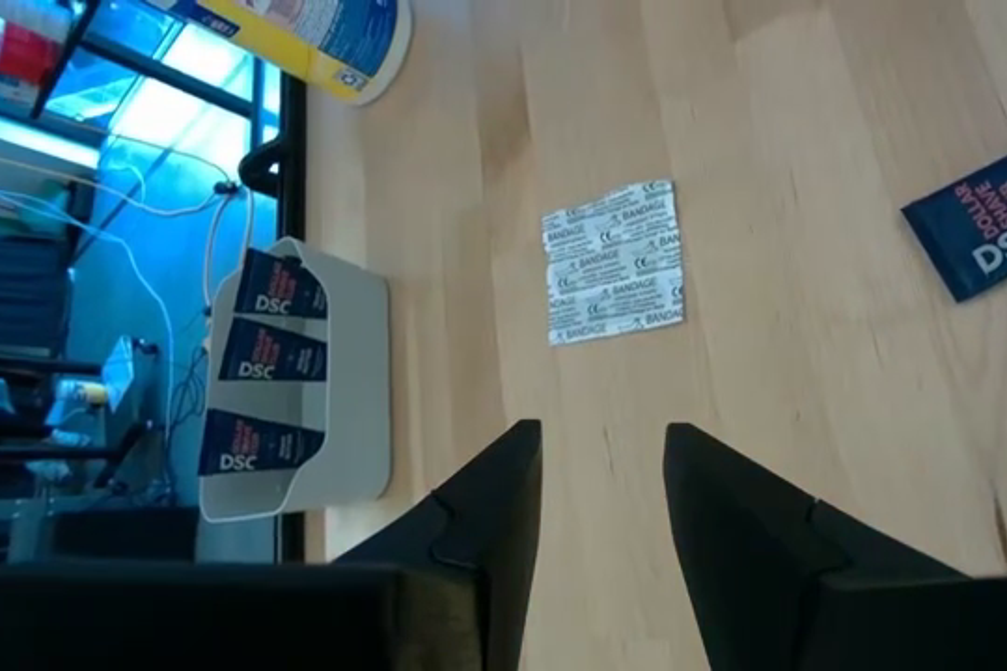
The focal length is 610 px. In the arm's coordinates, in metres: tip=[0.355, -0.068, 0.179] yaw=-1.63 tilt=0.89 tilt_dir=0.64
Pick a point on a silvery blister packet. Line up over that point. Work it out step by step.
Silvery blister packet: at (614, 263)
Where the gripper would land: (852, 484)
Error right in the image: about -0.108 m
Error up in the image: about 0.127 m
Image right, in the arm's axes = (cos(yaw), sin(yaw)) = (cos(-1.63), sin(-1.63)) = (-0.059, -0.998)
Image up, in the arm's axes = (-sin(yaw), cos(yaw)) = (0.998, -0.059)
Move = error right * image right + error up * image up = -0.108 * (-0.059, -0.998) + 0.127 * (0.998, -0.059) = (0.133, 0.100) m
New position = tip + move = (0.355, -0.068) + (0.133, 0.100) = (0.488, 0.032) m
Length of the move = sqrt(0.133^2 + 0.100^2) = 0.166 m
Lined up before moving (within 0.02 m)? 0.166 >= 0.02, so no
